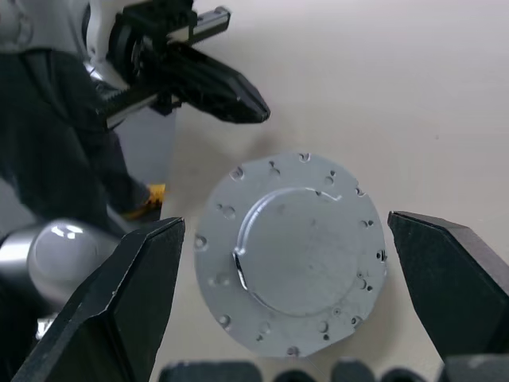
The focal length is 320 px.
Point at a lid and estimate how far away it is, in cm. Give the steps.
Position in the image: (290, 255)
Opposite edges: (264, 157), (315, 352)
Apparent span = √((315 − 264)² + (352 − 157)²) = 202 px
Physical span ≈ 8.0 cm
Depth = focal length × physical span ÷ apparent span = 320 × 8.0 ÷ 202 = 12.7 cm
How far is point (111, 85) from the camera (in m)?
0.206
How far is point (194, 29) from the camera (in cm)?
19.7
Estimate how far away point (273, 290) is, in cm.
12.0
